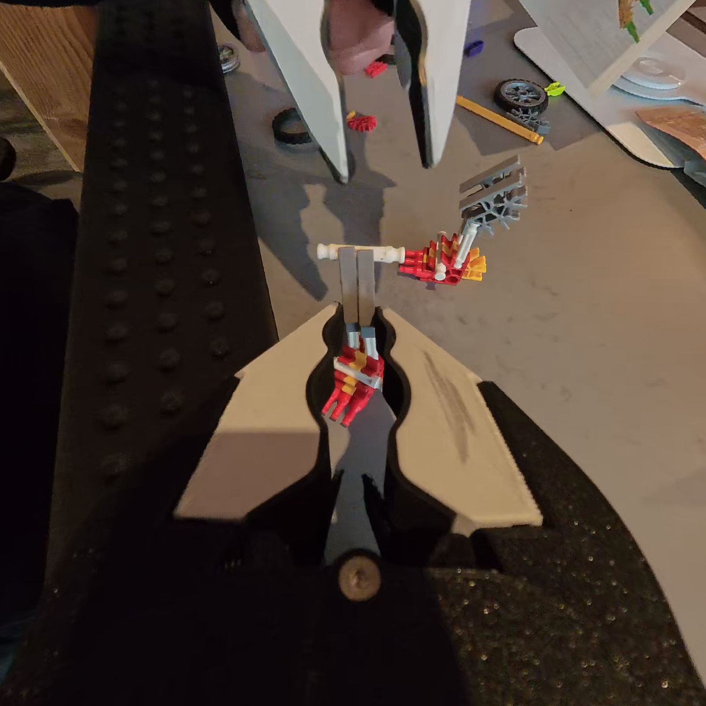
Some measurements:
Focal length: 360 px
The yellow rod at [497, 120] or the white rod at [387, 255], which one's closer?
The white rod
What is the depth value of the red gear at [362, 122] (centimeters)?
28.4 cm
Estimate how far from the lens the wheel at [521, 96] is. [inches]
11.9 in
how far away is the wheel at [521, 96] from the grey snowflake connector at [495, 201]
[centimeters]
22.0 cm
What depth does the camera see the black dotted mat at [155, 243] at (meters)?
0.202 m
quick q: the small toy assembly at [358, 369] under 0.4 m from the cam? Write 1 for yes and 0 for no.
1
